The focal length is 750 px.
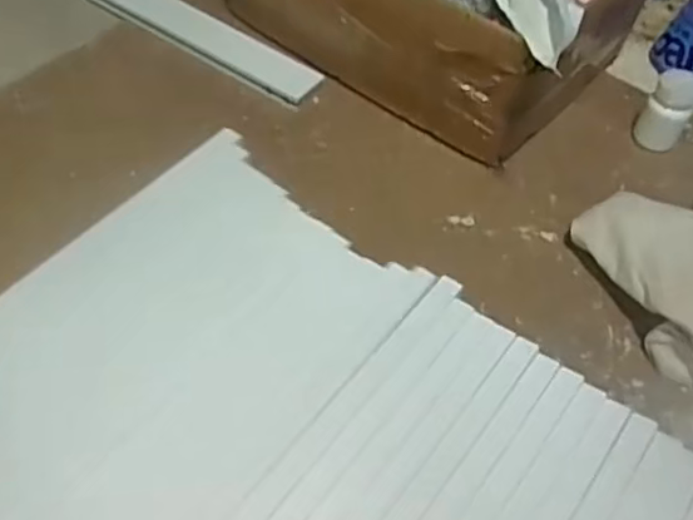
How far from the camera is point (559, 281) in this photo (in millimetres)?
561

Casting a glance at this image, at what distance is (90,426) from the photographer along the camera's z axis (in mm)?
425

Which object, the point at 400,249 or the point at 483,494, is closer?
the point at 483,494

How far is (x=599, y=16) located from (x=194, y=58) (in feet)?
1.15

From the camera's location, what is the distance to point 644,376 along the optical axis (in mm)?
512

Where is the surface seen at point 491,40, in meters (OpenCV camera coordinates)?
(0.105, -0.159, 0.541)

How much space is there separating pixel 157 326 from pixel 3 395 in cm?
9.4

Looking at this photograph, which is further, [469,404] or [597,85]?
[597,85]

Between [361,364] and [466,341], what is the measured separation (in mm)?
68

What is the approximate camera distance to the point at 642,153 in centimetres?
65.4

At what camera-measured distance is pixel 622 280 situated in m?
0.53

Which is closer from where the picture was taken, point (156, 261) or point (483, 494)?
point (483, 494)

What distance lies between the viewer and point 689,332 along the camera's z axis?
1.607 ft

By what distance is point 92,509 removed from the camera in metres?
0.40

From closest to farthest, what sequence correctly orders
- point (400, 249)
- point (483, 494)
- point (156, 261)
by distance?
1. point (483, 494)
2. point (156, 261)
3. point (400, 249)

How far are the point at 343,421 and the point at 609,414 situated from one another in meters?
0.16

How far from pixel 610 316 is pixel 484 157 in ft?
0.56

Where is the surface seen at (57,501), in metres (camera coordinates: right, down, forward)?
(-0.152, 0.127, 0.396)

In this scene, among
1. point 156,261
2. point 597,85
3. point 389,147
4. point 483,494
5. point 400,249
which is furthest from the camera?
point 597,85

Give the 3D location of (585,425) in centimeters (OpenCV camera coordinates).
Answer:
(14.0, 9.7, 44.0)

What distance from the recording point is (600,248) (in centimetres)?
54.9

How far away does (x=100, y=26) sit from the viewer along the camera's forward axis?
0.69 m

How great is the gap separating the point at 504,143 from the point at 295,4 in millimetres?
218
